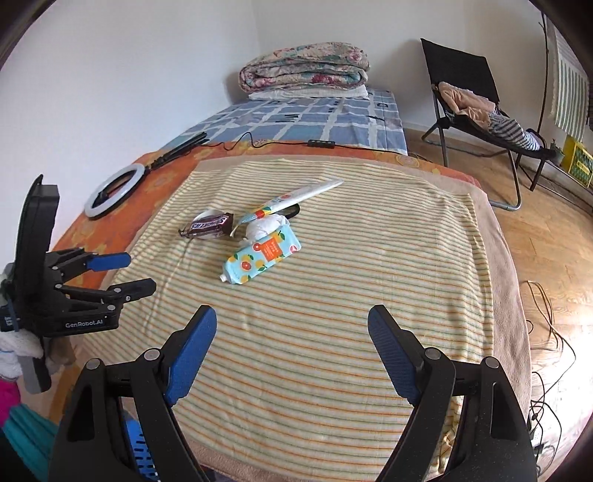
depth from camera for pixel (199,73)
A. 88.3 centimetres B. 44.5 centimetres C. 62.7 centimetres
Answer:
A
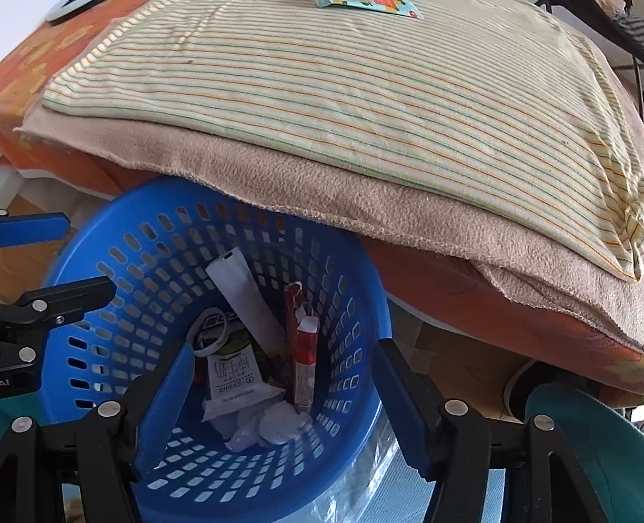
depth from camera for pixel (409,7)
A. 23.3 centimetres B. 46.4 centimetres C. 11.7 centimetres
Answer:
A
